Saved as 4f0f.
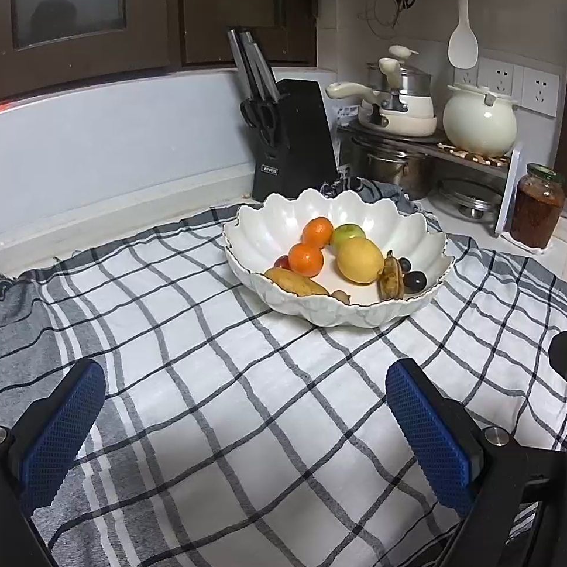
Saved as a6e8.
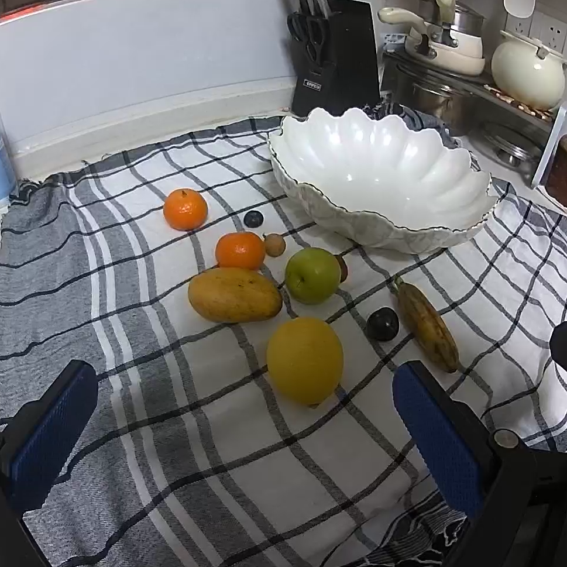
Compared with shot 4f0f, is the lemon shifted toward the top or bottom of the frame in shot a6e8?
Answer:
Bottom.
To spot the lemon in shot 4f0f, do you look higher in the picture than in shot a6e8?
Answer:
Yes.
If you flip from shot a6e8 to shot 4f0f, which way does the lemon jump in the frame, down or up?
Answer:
Up.
